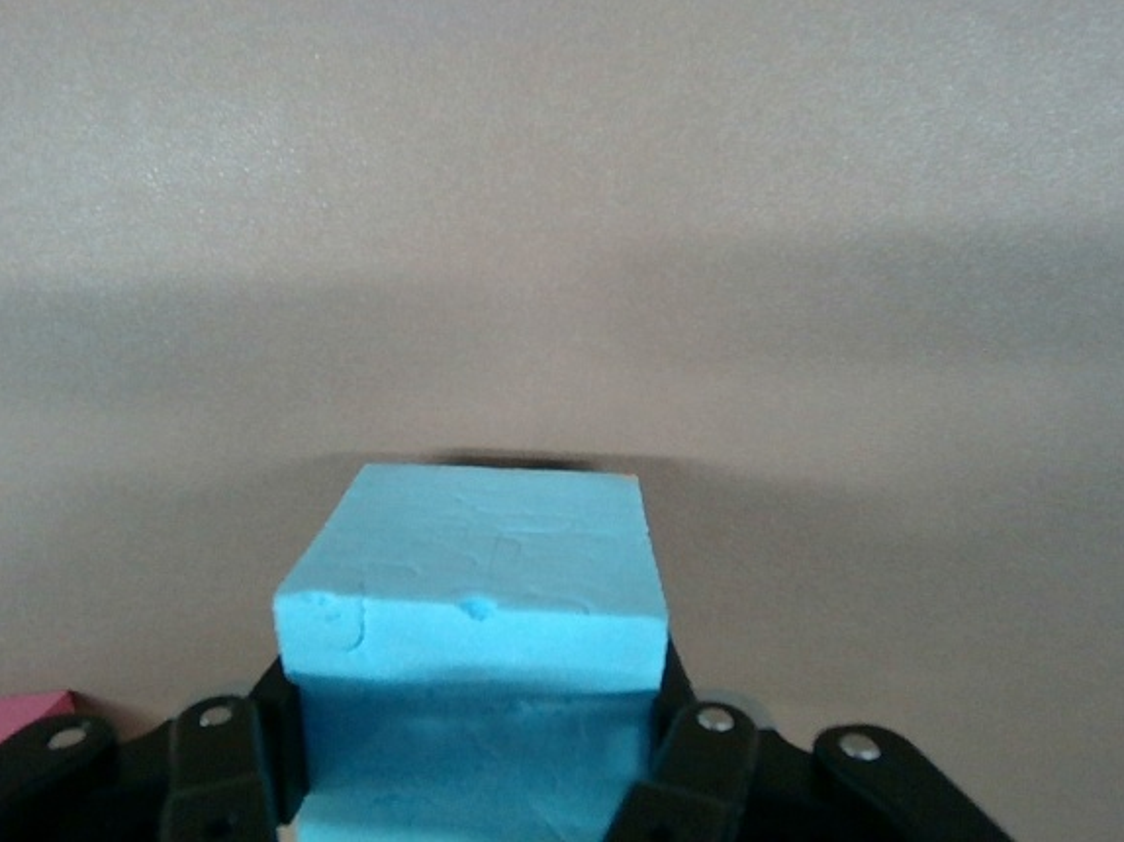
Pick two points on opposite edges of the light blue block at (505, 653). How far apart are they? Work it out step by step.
True size ≈ 5.9 cm
Endpoints: (282, 653), (664, 653)
Size in pixels = 664 - 282 = 382 px
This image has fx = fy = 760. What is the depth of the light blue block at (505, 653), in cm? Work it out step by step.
Distance from the camera = focal length · true size / size in pixels = 760 · 5.9 / 382 = 11.7 cm
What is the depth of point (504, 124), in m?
0.175
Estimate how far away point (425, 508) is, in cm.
14.2
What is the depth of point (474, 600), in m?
0.114
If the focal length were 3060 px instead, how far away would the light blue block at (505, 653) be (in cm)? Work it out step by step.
Distance from the camera = focal length · true size / size in pixels = 3060 · 5.9 / 382 = 47.3 cm
